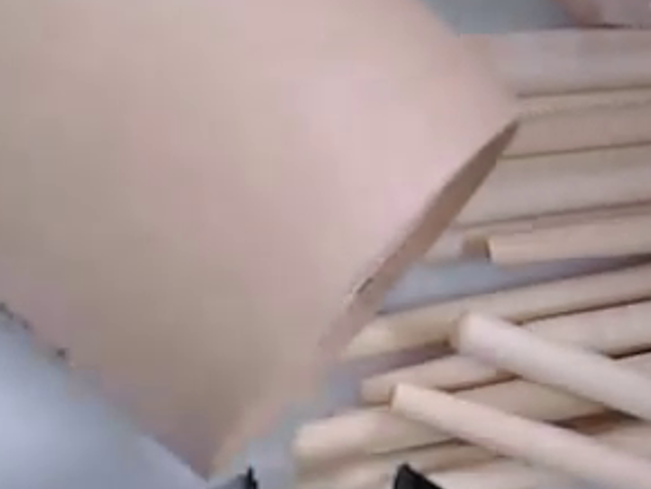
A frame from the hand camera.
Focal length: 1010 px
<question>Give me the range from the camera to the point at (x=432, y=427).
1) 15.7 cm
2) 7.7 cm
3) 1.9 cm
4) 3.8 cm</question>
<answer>1</answer>
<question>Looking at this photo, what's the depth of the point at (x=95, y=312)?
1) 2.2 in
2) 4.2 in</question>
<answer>2</answer>
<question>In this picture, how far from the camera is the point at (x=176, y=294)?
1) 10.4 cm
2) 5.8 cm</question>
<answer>1</answer>
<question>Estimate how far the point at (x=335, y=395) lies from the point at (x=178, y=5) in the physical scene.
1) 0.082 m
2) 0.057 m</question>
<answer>1</answer>
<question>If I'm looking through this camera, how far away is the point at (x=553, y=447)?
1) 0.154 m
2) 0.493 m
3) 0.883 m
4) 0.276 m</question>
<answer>1</answer>
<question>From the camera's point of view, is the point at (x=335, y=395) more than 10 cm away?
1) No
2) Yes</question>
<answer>2</answer>
